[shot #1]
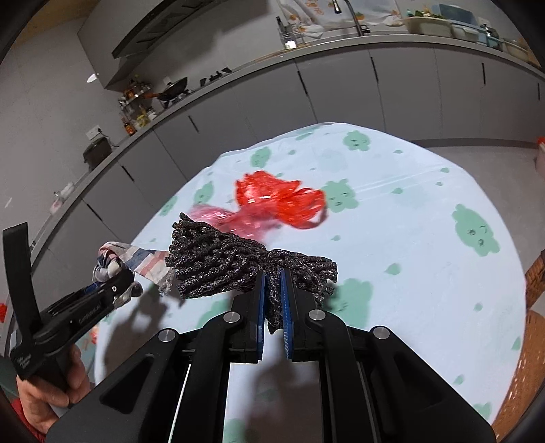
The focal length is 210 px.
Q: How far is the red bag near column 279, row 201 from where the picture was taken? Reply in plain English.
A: Approximately 9.7 inches.
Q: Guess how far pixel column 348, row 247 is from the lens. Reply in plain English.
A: It's about 7.6 inches away.
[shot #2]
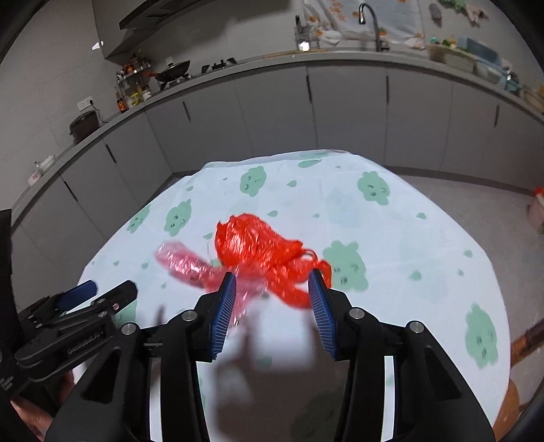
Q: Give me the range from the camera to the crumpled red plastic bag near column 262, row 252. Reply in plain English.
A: I'd estimate 7.6 inches.
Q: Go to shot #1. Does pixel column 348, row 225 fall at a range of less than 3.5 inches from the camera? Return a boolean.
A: false
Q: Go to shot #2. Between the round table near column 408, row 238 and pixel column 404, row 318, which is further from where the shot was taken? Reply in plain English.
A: The farther one is the round table near column 408, row 238.
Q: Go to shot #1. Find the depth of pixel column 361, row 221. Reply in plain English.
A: Estimated at 8.1 inches.
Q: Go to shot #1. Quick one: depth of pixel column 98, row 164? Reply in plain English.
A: Around 47.9 inches.
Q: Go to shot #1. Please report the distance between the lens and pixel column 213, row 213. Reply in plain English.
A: 10.4 inches.
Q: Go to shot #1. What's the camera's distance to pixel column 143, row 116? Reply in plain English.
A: It's roughly 58.4 inches from the lens.
